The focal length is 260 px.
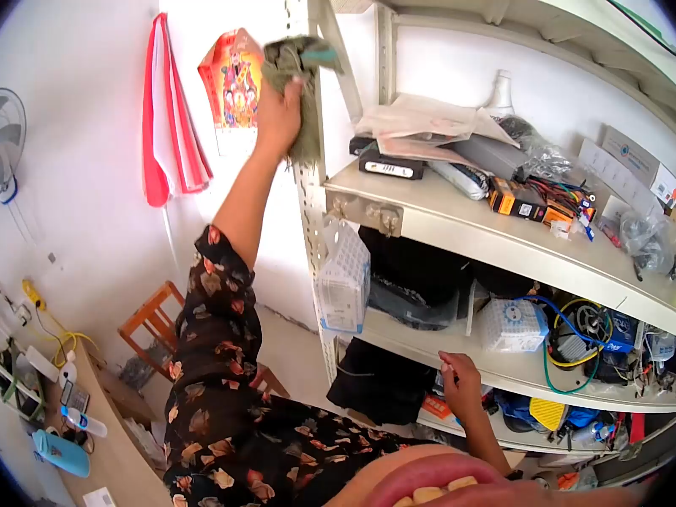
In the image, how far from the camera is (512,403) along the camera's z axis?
72.7cm

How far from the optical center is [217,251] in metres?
0.303

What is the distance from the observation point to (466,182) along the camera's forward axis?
1.228ft

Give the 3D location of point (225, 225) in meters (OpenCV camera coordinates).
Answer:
(-0.144, -0.036, 0.312)

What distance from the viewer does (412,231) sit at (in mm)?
379

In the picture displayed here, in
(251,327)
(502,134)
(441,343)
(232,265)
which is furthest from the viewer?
(441,343)

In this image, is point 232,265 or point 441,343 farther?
point 441,343

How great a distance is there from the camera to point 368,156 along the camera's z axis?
433 millimetres

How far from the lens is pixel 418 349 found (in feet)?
1.892

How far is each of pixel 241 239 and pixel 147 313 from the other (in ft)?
3.025

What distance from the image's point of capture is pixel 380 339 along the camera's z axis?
605mm

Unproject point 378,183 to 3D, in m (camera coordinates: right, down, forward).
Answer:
(0.073, -0.125, 0.454)

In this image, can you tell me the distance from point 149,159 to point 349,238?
112.8cm

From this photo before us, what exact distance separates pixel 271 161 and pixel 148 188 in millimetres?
1211

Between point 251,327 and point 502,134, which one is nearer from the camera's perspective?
point 251,327

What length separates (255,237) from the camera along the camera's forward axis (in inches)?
13.40

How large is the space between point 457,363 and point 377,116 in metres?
0.489

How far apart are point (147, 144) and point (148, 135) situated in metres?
0.046

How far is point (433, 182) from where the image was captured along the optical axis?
0.434 m

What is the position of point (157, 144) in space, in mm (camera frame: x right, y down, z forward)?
(-845, -505, 923)

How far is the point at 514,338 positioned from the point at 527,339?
4.1 centimetres

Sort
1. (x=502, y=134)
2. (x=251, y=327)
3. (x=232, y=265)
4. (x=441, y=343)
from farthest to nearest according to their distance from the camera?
(x=441, y=343) → (x=502, y=134) → (x=251, y=327) → (x=232, y=265)
